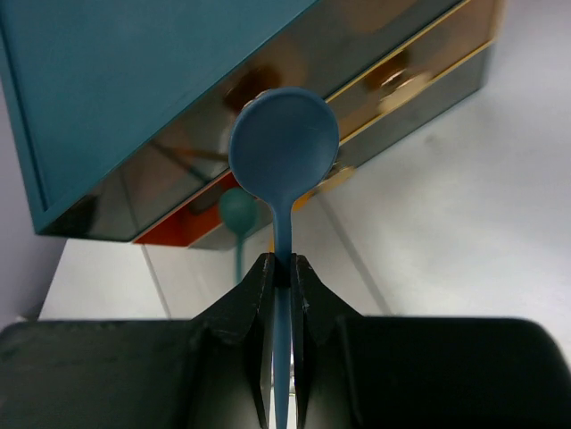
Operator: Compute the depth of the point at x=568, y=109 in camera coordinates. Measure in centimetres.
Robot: Roughly 31.0 centimetres from the viewpoint.
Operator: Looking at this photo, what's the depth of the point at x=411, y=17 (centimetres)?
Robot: About 19.9 centimetres.
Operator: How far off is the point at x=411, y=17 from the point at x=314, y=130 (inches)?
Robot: ~5.0 inches
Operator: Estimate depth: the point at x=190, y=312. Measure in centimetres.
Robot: About 44.5 centimetres.
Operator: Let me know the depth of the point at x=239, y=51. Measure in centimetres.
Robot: About 17.4 centimetres.
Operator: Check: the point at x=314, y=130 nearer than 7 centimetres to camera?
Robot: no
